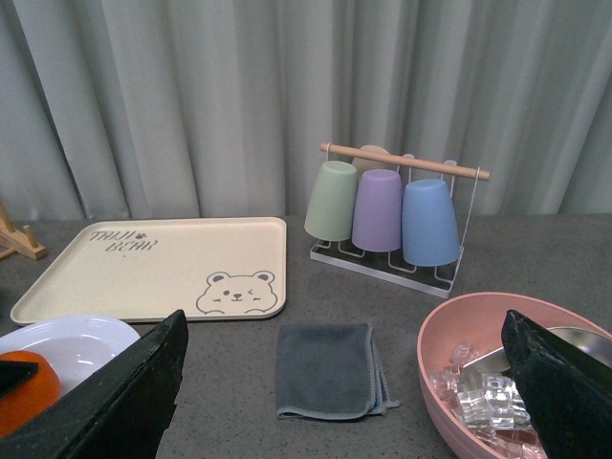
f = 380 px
Report the distance the pink bowl at [470, 317] lies ahead of the fingertips along the gripper's heading. Give it in centimetres. Answer: Approximately 24.3cm.
Find: distance between gripper tips and the orange at [36, 394]. Give it in centimetres. Answer: Approximately 39.8cm.
Is the pink bowl at [470, 317] positioned to the left or right of the gripper in this frame? Answer: Right.
